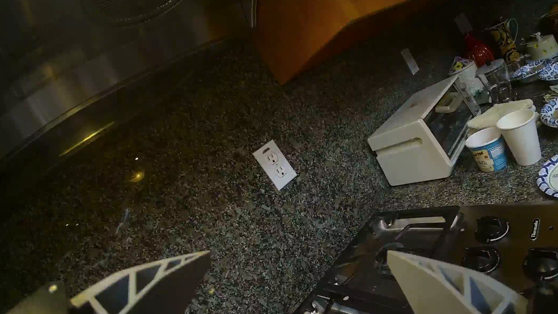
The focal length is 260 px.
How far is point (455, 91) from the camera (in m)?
0.752
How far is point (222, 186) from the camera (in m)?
0.573
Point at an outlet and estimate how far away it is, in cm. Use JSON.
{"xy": [269, 156], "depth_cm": 64.2}
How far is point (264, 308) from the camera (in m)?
0.584
